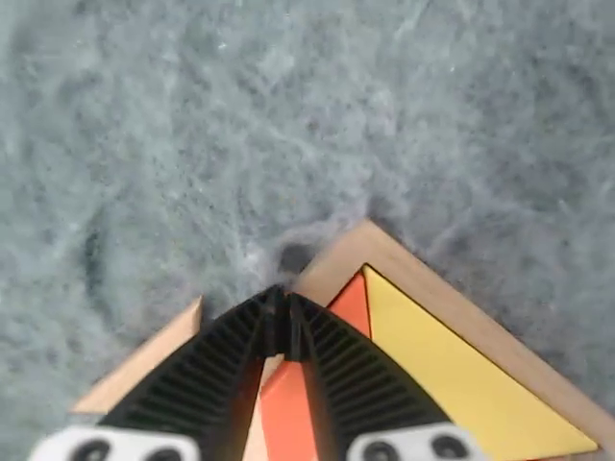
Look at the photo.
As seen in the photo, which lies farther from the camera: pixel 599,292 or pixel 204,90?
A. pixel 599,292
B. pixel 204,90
A
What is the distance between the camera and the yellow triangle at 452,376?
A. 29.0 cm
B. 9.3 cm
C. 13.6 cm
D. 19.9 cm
C
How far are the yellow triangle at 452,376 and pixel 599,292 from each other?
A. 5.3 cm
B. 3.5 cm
A
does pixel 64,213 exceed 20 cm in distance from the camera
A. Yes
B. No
B
